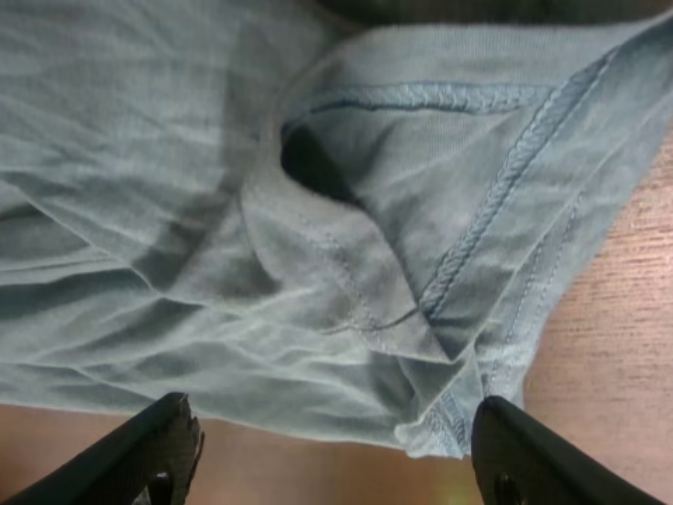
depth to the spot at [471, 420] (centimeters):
16.7
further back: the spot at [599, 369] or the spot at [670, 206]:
spot at [599, 369]
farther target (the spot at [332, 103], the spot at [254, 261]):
spot at [254, 261]
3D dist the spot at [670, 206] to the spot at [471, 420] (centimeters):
9.5
